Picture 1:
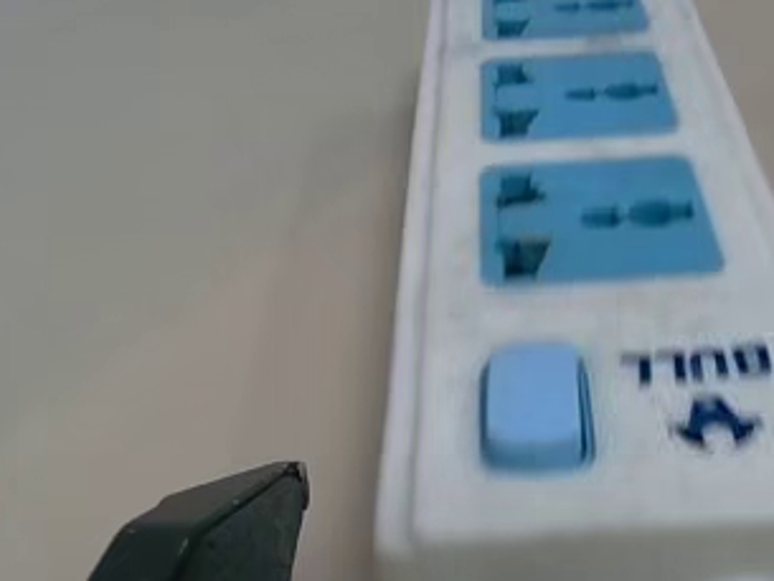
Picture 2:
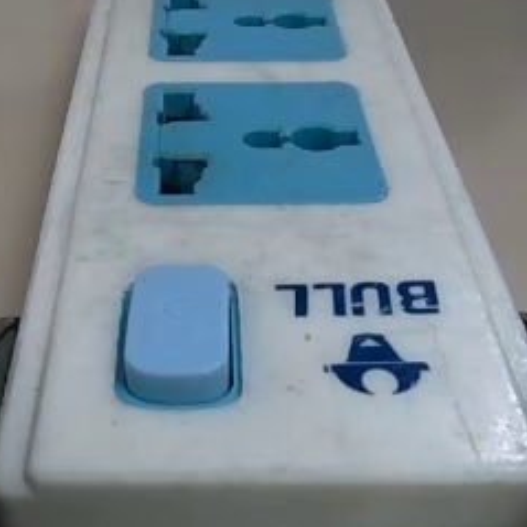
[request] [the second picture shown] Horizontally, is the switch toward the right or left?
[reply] Left
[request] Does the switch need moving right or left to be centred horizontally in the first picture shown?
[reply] Left
